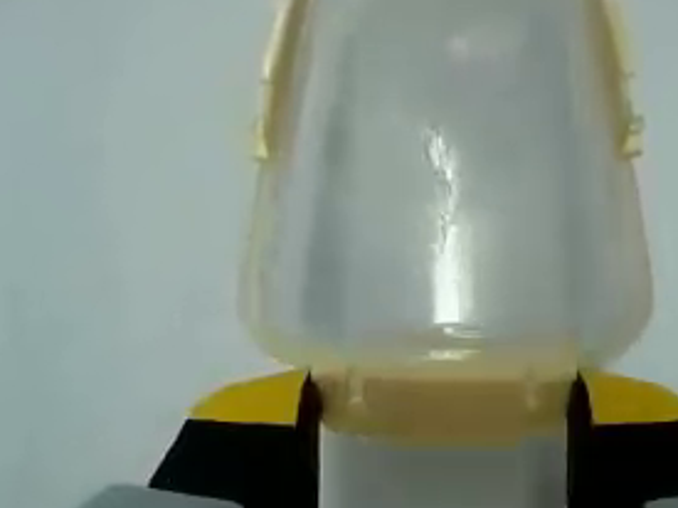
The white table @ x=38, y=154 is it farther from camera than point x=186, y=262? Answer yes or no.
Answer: yes
